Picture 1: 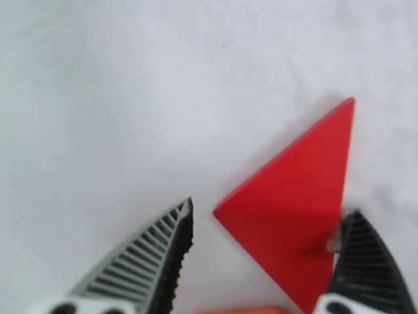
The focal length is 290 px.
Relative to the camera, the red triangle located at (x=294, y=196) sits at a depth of 111 mm.
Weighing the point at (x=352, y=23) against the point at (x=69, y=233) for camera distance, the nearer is the point at (x=352, y=23).
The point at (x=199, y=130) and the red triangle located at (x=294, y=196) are 44 mm apart.
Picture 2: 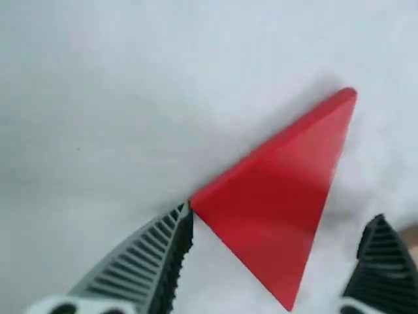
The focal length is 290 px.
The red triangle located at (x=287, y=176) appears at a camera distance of 111 mm.
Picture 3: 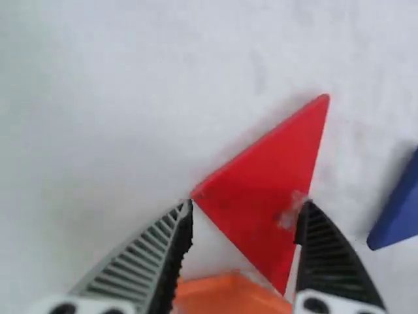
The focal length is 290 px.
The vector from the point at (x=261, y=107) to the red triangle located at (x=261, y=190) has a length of 35 mm.
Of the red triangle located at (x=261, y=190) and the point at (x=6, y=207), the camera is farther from the point at (x=6, y=207).
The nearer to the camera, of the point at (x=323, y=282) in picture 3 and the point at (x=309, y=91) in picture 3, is the point at (x=323, y=282) in picture 3.
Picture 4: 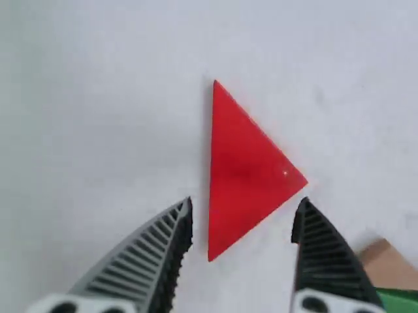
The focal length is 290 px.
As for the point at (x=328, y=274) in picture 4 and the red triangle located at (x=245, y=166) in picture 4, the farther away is the red triangle located at (x=245, y=166) in picture 4.
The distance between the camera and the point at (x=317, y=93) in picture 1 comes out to 101 mm.
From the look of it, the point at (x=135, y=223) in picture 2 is 125 mm from the camera.
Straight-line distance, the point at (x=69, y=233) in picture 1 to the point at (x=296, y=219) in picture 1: 113 mm.
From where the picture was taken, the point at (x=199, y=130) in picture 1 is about 116 mm away.
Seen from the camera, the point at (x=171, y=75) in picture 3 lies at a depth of 121 mm.
